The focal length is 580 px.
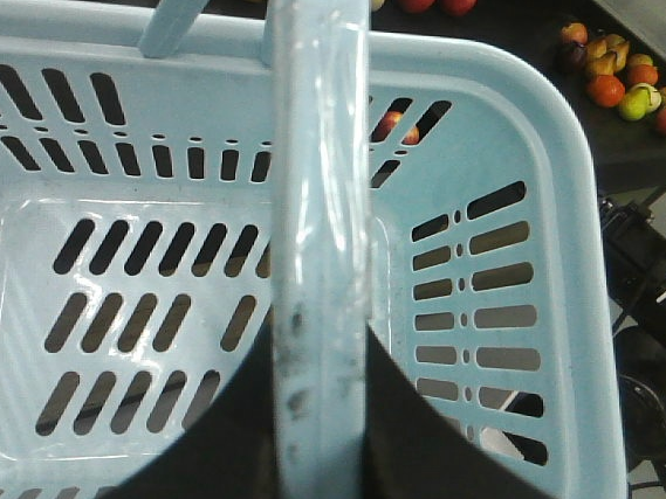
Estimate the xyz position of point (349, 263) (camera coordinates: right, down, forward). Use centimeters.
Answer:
(0.2, 0.2, 8.2)

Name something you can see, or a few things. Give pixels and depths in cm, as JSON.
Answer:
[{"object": "basket", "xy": [544, 113], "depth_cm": 21.6}]

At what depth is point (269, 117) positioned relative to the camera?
242mm

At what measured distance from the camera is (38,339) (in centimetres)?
29.8

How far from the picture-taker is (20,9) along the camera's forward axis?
179mm

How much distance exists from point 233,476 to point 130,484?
0.037 ft

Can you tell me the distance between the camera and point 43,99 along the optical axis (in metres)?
0.224

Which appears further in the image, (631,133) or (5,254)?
(631,133)

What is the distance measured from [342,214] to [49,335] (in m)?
0.269

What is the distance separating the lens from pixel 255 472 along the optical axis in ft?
0.221

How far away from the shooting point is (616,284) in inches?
18.05

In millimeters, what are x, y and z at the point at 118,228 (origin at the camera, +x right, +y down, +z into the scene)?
(-120, -12, 319)

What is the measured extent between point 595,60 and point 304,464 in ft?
5.201

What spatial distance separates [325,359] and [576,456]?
16.4 centimetres

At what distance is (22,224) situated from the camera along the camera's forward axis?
0.994 ft

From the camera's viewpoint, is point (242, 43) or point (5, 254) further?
point (5, 254)

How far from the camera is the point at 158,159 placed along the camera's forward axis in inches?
11.32
